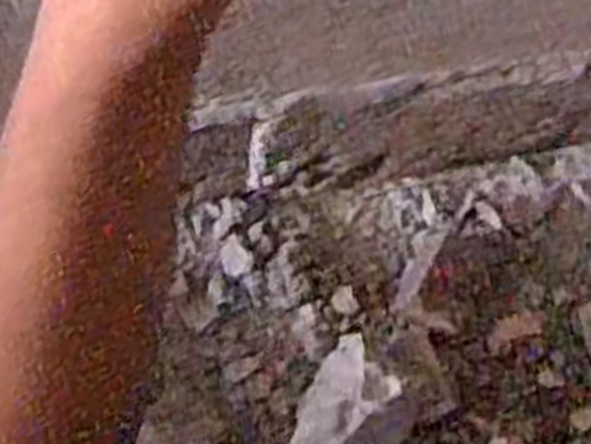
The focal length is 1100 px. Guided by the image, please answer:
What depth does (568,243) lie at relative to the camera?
0.817m

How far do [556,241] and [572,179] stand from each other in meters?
0.053

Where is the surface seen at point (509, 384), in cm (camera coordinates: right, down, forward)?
(14.7, 11.2, 76.8)

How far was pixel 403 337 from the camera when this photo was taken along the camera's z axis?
78.6 cm

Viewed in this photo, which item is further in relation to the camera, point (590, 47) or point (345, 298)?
point (345, 298)

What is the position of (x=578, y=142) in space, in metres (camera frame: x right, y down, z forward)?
(0.214, -0.060, 0.847)

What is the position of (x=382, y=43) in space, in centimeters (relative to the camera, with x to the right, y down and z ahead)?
(5.2, -10.6, 66.0)

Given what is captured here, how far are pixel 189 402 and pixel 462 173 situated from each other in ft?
0.892

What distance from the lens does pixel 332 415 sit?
0.712 meters

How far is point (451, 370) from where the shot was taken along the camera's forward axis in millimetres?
766

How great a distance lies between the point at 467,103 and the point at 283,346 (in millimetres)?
211

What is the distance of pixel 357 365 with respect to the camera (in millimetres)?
721

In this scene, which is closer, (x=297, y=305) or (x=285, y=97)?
(x=285, y=97)

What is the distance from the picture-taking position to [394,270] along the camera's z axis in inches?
31.94

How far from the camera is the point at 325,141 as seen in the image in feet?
2.473

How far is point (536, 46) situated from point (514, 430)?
25.7cm

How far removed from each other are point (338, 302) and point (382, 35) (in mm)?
222

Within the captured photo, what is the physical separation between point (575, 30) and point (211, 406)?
0.336 meters

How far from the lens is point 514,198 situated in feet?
2.718

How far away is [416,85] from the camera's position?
2.319 feet

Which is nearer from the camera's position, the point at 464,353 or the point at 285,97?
the point at 285,97
